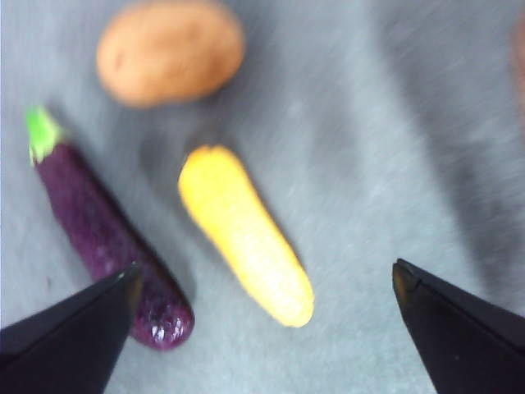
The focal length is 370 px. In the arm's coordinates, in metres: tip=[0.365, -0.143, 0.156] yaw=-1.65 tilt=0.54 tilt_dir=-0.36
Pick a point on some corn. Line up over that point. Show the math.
Corn: at (244, 234)
Spot straight below the gripper: (241, 266)
Offset right in the image ≈ 0.001 m
Offset up in the image ≈ 0.020 m
Image right, in the arm's axes = (cos(yaw), sin(yaw)) = (cos(-1.65), sin(-1.65)) = (-0.079, -0.997)
Image up, in the arm's axes = (-sin(yaw), cos(yaw)) = (0.997, -0.079)
Move = offset right · image right + offset up · image up = 0.001 · (-0.079, -0.997) + 0.020 · (0.997, -0.079) = (0.020, -0.003) m
Target = tip + move = (0.365, -0.143) + (0.020, -0.003) = (0.385, -0.146) m
Length of the move = √(0.020² + (-0.003)²) = 0.02022 m
Already lined up (within 0.02 m)? 0.02022 ≥ 0.02, so no
